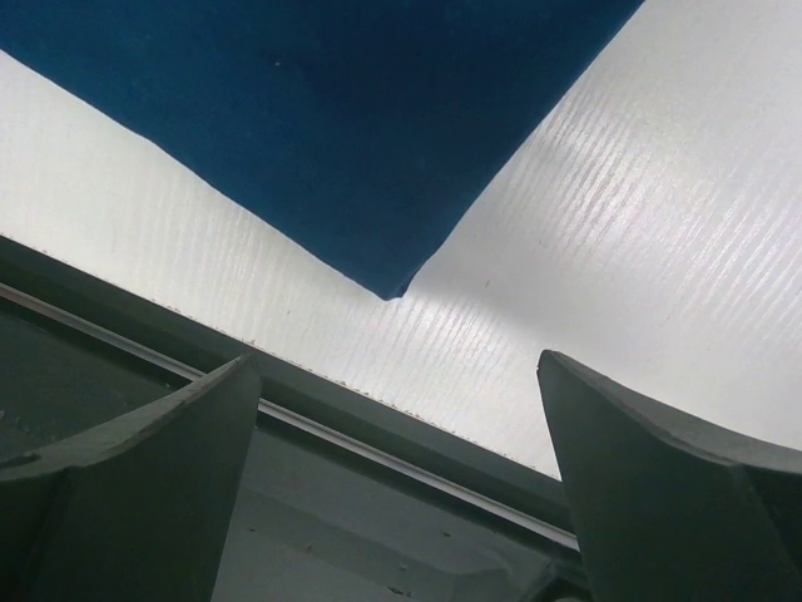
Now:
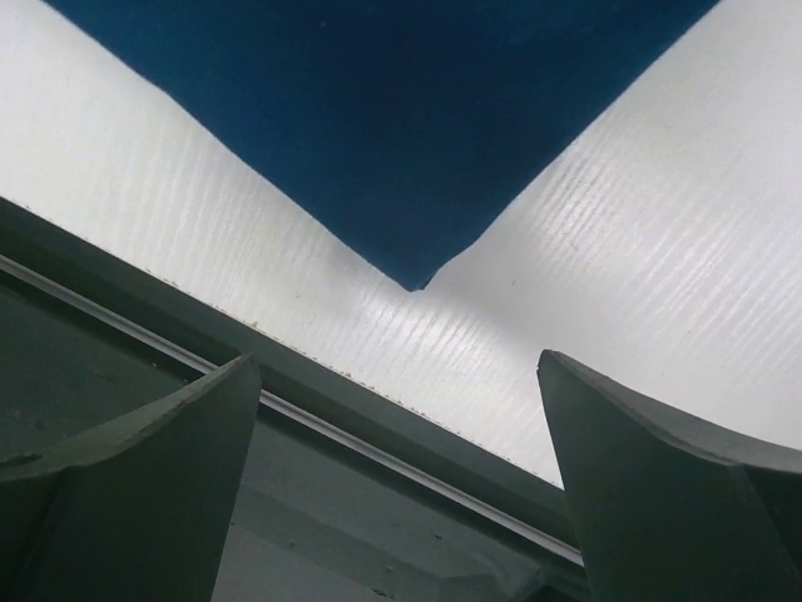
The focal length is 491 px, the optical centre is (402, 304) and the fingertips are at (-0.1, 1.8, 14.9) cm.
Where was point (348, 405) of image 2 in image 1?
[347, 411]
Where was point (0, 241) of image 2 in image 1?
[23, 282]
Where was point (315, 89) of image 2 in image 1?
[276, 122]
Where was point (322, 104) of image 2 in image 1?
[284, 135]
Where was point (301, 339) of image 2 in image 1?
[296, 352]
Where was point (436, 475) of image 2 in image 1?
[441, 475]
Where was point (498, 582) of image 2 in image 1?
[510, 577]
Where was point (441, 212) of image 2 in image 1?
[407, 221]
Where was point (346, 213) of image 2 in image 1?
[319, 231]
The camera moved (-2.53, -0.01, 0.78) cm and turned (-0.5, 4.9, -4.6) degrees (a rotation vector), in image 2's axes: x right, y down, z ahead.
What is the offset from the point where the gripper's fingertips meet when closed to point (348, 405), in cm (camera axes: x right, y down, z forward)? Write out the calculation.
Match in image 1: (347, 411)
Lens distortion: small
Without the rotation = (347, 411) rotated by (0.5, -4.9, 4.6) degrees = (296, 401)
Shift in x = 296 - 348 = -52 px
Pixels from centre = 296 - 402 = -106 px
Depth = (focal length * move right - pixels from centre * move ahead) / shift = (491 * (-2.53) - (-106) * 0.78) / (-52) = (-1242.23 - (-82.68)) / (-52) = -1159.55 / (-52) = 22.3 cm
Right of the camera = (x - centre x) * depth / focal length = (348 - 402) * 22.3 / 491 = -2.5 cm
Down from the camera = (y - centre y) * depth / focal length = (405 - 304) * 22.3 / 491 = 4.6 cm
Offset = (right, down, depth) - fingertips = (-2.5, 4.6, 22.3) - (-0.1, 1.8, 14.9) = (-2.4, 2.8, 7.4) cm
Would closing now pinch that exact spot? no
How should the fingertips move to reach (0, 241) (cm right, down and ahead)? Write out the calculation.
Match in image 1: (23, 282)
Lens distortion: small
Without the rotation = (23, 282) rotated by (0.5, -4.9, 4.6) degrees = (-46, 242)
Shift in x = -46 - 0 = -46 px
Pixels from centre = -46 - 402 = -448 px
Depth = (focal length * move right - pixels from centre * move ahead) / shift = (491 * (-2.53) - (-448) * 0.78) / (-46) = (-1242.23 - (-349.44)) / (-46) = -892.79 / (-46) = 19.4 cm
Right of the camera ~ -16.1 cm
Down from the camera ~ -2.5 cm
Offset = (right, down, depth) - fingertips = (-16.1, -2.5, 19.4) - (-0.1, 1.8, 14.9) = (-16.0, -4.3, 4.5) cm
Would closing now pinch that exact spot? no
